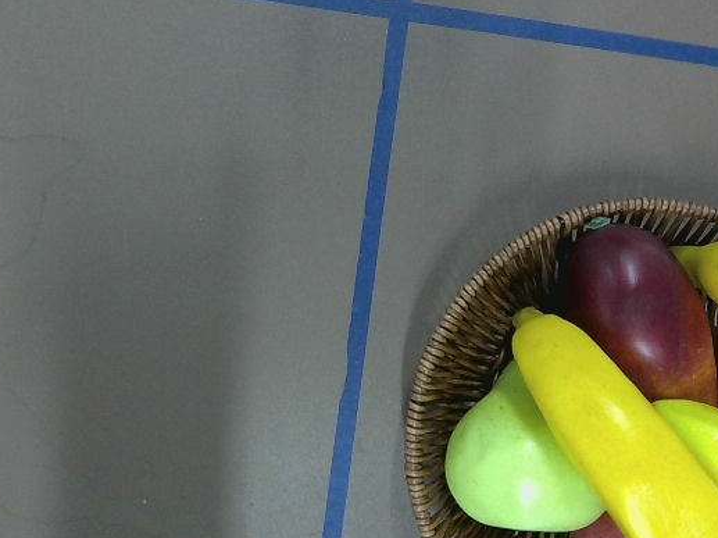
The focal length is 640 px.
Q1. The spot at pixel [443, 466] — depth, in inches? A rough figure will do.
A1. Depth: 12 in.

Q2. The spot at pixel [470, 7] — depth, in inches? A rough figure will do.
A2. Depth: 13 in.

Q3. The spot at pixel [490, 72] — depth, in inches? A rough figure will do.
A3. Depth: 13 in.

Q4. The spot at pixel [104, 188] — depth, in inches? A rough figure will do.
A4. Depth: 13 in.

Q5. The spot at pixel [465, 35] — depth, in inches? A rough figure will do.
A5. Depth: 13 in.

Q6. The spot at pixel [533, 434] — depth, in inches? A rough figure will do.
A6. Depth: 11 in.

